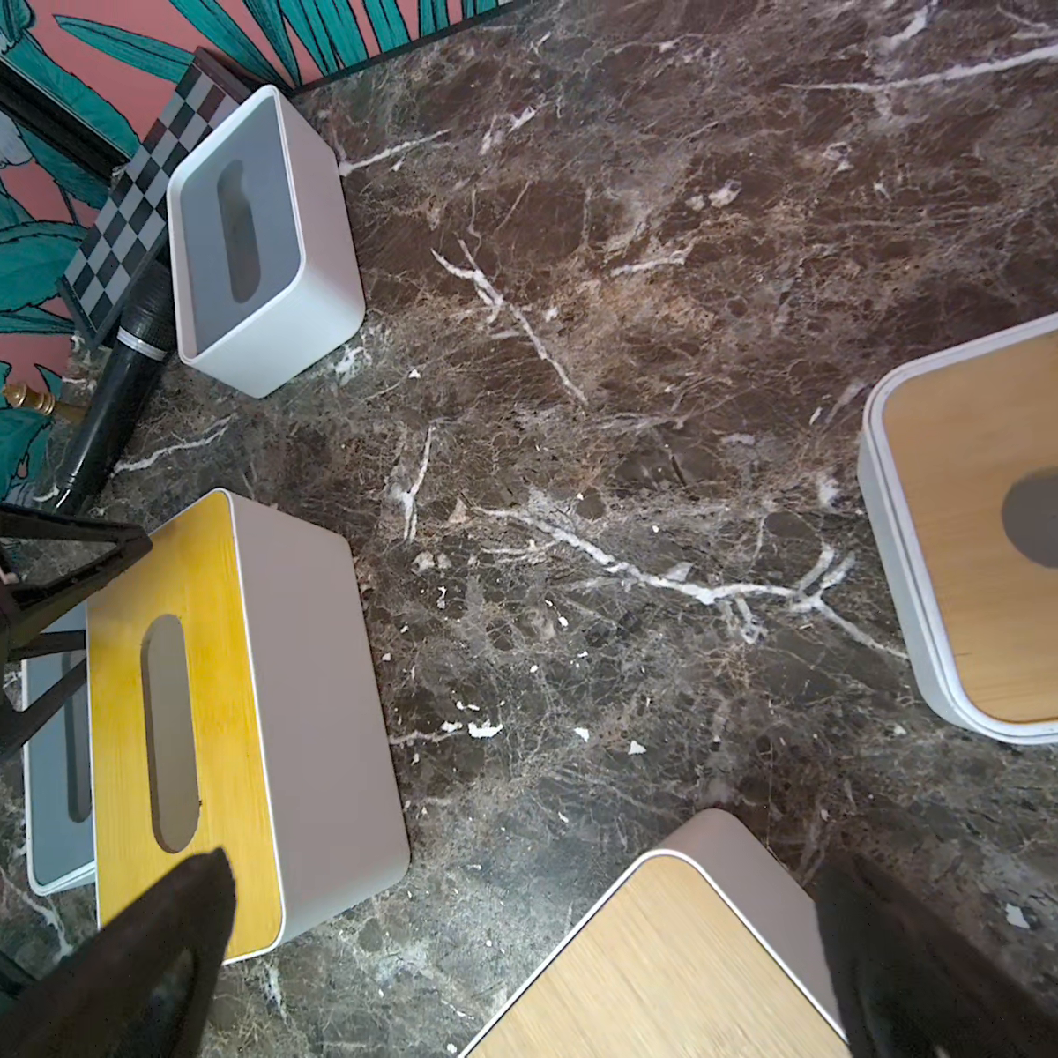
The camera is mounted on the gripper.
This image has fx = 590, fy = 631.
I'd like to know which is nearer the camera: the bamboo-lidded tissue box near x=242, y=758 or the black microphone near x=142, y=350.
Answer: bamboo-lidded tissue box
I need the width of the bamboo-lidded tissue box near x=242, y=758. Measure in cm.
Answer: 15.5
